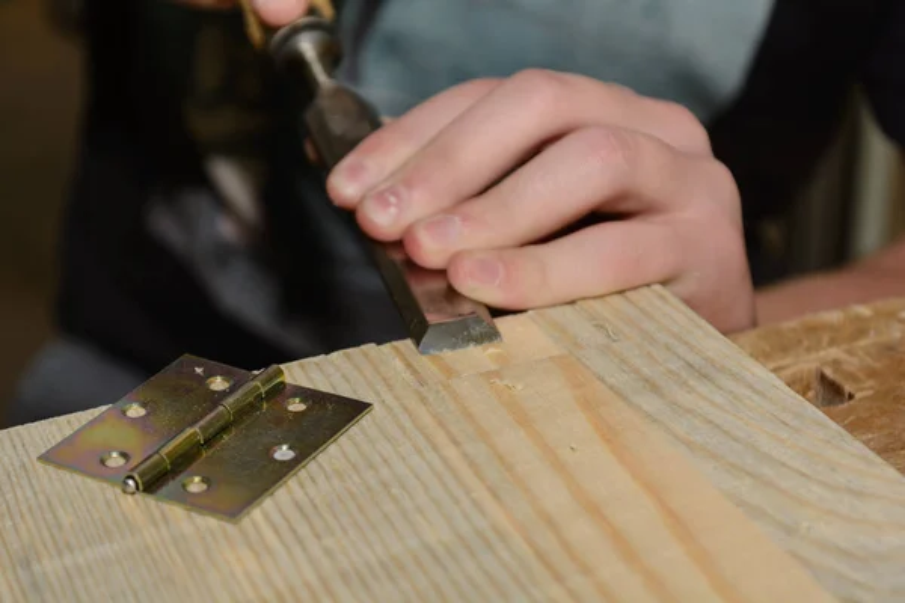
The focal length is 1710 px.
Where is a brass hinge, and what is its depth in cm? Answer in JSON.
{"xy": [207, 437], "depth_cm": 40.0}
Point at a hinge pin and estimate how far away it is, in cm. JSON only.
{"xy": [204, 430], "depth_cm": 39.9}
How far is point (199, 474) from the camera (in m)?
0.390
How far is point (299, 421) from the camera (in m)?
0.405
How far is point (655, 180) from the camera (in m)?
0.484
